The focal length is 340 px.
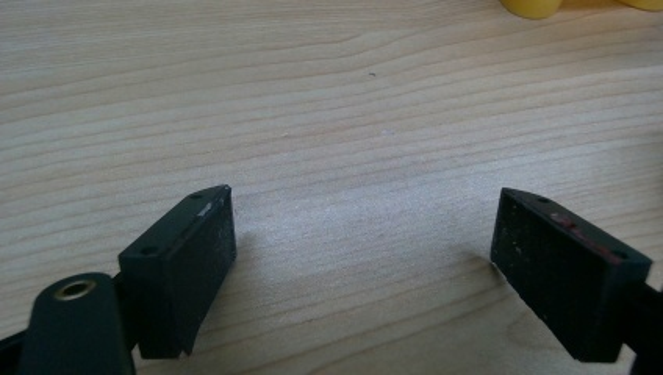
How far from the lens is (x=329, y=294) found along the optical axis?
0.097m

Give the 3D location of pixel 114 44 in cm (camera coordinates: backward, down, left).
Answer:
(-14.5, -6.2, 9.3)

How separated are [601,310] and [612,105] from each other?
0.114m

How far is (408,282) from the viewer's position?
0.100 meters

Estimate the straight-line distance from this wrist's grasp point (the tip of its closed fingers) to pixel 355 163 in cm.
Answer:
1.7

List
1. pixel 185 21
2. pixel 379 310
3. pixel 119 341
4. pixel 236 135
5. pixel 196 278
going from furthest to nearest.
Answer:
pixel 185 21, pixel 236 135, pixel 379 310, pixel 196 278, pixel 119 341

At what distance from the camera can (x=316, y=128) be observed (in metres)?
0.126

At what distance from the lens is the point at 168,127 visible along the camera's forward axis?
12.5cm

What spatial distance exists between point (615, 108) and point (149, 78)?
0.188 m

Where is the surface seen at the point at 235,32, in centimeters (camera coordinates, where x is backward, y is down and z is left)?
(-15.1, -7.0, 4.3)

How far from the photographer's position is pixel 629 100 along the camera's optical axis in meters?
0.138

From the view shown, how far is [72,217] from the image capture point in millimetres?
106

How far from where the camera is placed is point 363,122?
128mm

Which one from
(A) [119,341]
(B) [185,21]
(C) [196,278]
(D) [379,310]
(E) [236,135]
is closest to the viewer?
(A) [119,341]

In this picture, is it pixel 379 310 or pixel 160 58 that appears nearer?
pixel 379 310

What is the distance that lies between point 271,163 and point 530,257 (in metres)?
0.082

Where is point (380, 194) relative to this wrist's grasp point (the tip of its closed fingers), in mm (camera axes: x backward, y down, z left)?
(0, -5, -7)

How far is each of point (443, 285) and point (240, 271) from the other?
60 millimetres

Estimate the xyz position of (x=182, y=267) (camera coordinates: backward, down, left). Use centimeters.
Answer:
(-6.4, 1.5, 2.8)

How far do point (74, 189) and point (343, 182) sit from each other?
0.089 metres

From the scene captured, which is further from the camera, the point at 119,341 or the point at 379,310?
the point at 379,310

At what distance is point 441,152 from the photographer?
122 mm

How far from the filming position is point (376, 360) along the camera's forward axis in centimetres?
8.9

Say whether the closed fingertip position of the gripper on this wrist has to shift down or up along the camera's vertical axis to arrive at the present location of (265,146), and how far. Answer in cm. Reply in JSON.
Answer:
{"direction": "up", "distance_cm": 2.2}

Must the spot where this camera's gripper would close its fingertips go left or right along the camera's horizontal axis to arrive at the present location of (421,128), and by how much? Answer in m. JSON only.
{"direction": "right", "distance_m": 0.024}

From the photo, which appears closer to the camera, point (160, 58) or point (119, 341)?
point (119, 341)

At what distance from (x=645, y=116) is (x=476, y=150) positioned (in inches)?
2.91
